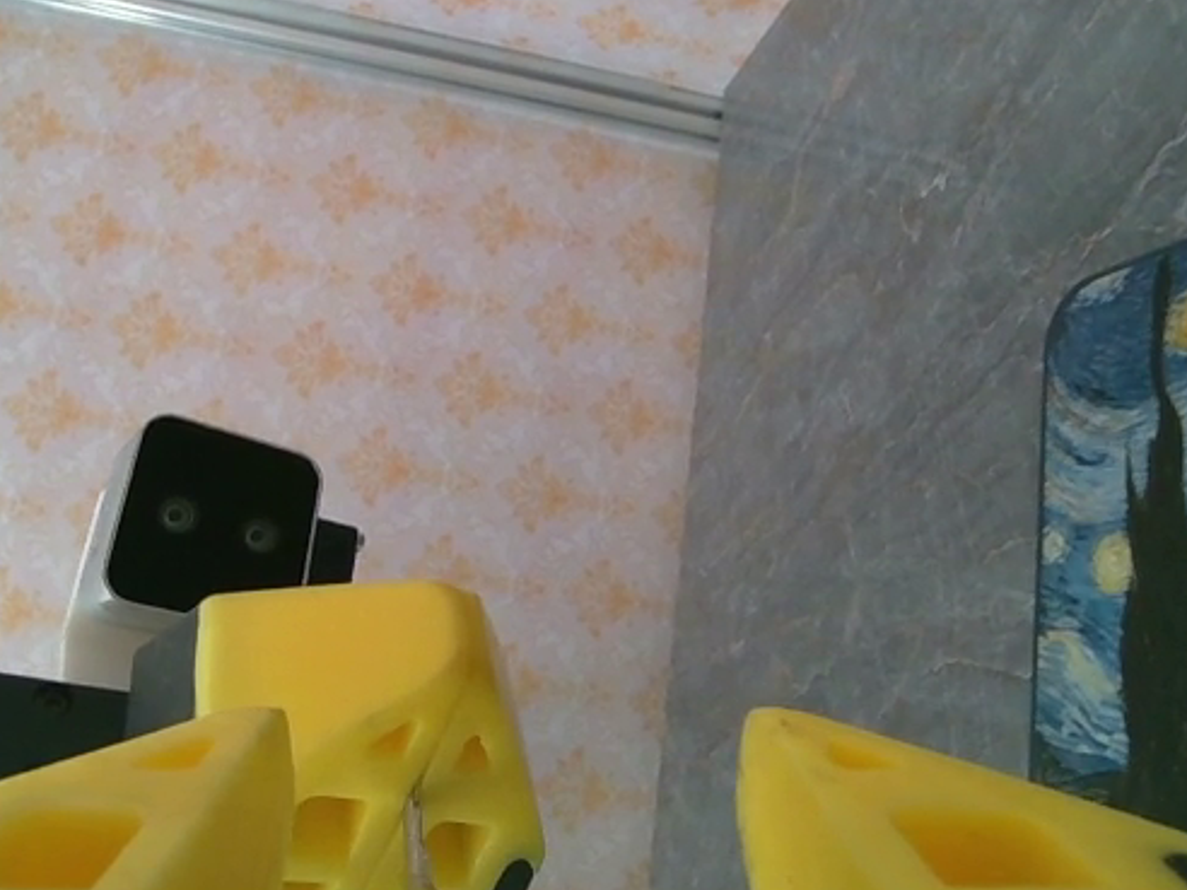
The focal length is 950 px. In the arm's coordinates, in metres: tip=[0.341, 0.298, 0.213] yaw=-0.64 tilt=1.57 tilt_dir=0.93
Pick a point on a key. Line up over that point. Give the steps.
Key: at (423, 888)
Going straight down, the gripper lands: right of the picture
Offset right in the picture: about -0.039 m
Offset up in the picture: about 0.012 m
Picture right, in the arm's axes = (cos(yaw), sin(yaw)) = (cos(-0.64), sin(-0.64)) = (0.802, -0.597)
Picture up, in the arm's axes = (-sin(yaw), cos(yaw)) = (0.597, 0.802)
Move = offset right * picture right + offset up * picture up = -0.039 * (0.802, -0.597) + 0.012 * (0.597, 0.802) = (-0.024, 0.033) m
New position = tip + move = (0.341, 0.298) + (-0.024, 0.033) = (0.317, 0.331) m
Length of the move = sqrt((-0.024)^2 + 0.033^2) = 0.041 m
Lined up before the move (within 0.02 m)? 0.041 >= 0.02, so no
